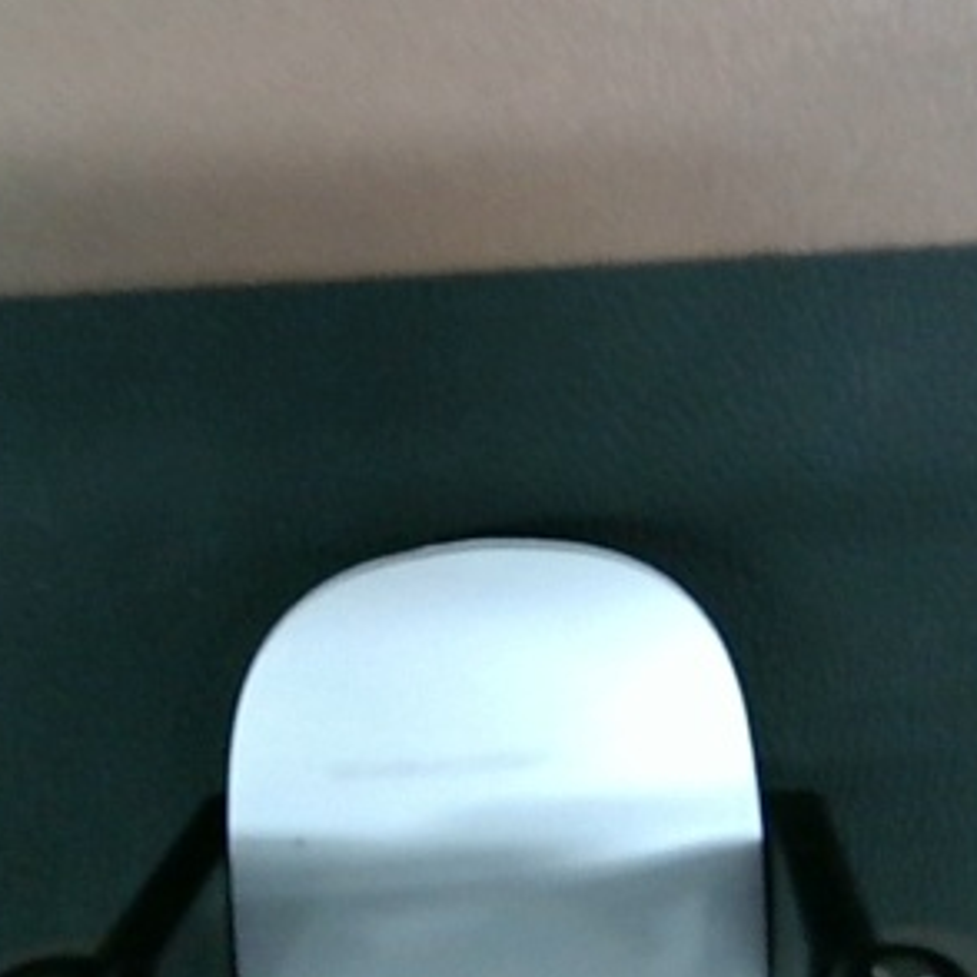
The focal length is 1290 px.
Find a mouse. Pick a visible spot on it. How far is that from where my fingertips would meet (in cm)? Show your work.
Where the fingertips would meet: at (517, 850), depth ~ 16.4 cm
Mouse: at (493, 829), depth ~ 14.0 cm
Ahead = object depth - fingertip depth = 14.0 - 16.4 = -2.4 cm
Right of the fingertips ~ -0.1 cm
Down from the fingertips ~ -1.2 cm
Straight-line distance = sqrt(ahead**2 + right**2 + down**2) = sqrt((-2.4)**2 + (-0.1)**2 + (-1.2)**2) = 2.7 cm
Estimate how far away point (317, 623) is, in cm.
13.9
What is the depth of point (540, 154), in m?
0.141
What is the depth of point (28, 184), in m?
0.138
